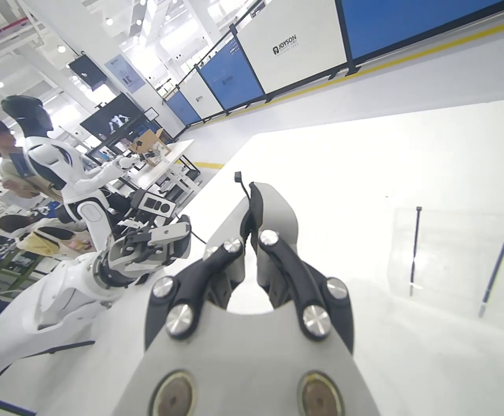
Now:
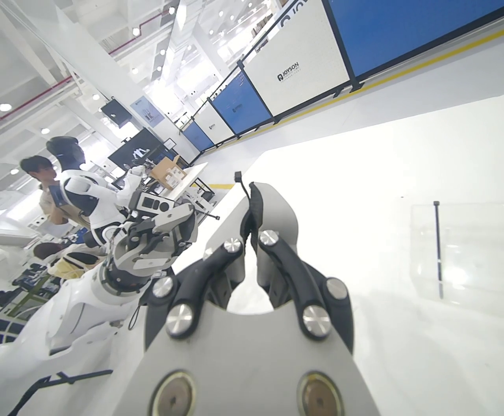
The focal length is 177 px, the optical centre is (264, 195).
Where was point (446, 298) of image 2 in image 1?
[415, 296]
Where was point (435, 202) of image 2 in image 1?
[418, 208]
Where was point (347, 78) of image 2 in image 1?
[344, 60]
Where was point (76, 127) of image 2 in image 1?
[38, 84]
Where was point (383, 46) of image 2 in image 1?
[385, 29]
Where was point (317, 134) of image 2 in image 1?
[310, 118]
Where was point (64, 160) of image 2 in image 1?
[26, 125]
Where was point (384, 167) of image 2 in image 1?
[373, 165]
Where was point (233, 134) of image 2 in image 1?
[222, 109]
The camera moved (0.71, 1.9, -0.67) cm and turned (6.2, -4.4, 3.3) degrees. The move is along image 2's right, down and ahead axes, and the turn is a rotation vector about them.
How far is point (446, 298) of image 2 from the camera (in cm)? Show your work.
Same point in image 1: (415, 296)
Lens distortion: small
With the camera's turn undone = (415, 296) rotated by (-6.2, 4.4, -3.3) degrees = (460, 322)
Shift in y = 322 − 298 = 24 px
Pixels from centre = 322 − 195 = 127 px
Depth = (focal length × move down − pixels from centre × move ahead) / shift = (177 × 1.9 − 127 × (-0.67)) / 24 = (336.3 − (-85.09)) / 24 = 421.39 / 24 = 17.6 cm
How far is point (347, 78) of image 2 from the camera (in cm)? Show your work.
Same point in image 1: (344, 60)
Lens distortion: small
With the camera's turn undone = (344, 60) rotated by (-6.2, 4.4, -3.3) degrees = (347, 80)
Shift in y = 80 − 78 = 2 px, too small to triangulate
Estimated depth ≈ 188.4 cm
